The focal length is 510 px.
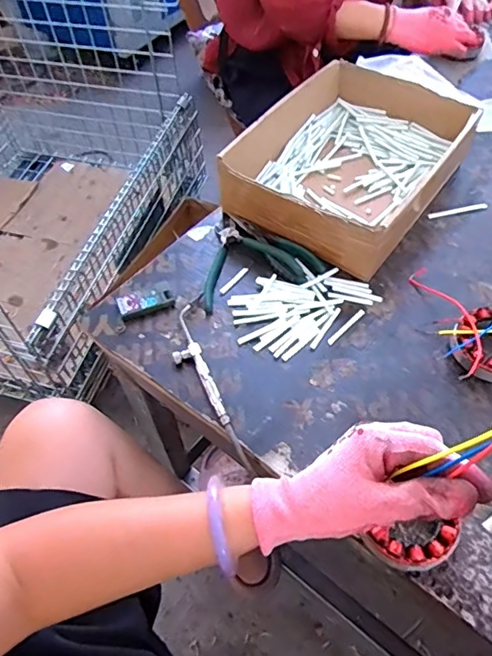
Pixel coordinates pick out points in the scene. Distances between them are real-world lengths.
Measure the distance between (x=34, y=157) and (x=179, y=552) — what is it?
4.980ft

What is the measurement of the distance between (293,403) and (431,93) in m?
0.553

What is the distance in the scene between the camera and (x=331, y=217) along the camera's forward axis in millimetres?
590

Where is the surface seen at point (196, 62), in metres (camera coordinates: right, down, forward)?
(-0.123, -0.657, 1.251)

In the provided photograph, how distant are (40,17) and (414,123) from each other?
0.974 m

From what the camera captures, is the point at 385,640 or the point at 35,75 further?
the point at 35,75

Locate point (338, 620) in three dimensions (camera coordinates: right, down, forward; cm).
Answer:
(16.3, 51.7, 89.5)

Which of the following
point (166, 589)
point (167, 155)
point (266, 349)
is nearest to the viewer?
point (266, 349)

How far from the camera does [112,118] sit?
4.622 ft

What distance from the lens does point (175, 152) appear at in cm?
125.6

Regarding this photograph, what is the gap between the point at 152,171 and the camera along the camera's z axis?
44.48 inches

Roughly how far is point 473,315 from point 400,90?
41.9 cm

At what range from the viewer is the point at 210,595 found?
3.075ft

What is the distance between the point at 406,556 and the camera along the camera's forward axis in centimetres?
42.5

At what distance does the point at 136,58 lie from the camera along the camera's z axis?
4.080 feet

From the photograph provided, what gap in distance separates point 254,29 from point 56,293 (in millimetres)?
677

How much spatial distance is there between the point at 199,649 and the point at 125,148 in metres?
1.278

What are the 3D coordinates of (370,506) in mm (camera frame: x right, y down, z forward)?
(80, 114, 324)

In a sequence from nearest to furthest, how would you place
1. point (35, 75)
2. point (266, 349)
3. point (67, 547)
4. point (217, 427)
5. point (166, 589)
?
point (67, 547) → point (217, 427) → point (266, 349) → point (166, 589) → point (35, 75)

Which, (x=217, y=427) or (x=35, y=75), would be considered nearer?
(x=217, y=427)

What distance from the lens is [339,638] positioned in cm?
88.1

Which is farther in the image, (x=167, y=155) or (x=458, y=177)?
(x=167, y=155)

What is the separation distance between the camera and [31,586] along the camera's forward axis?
33.0cm
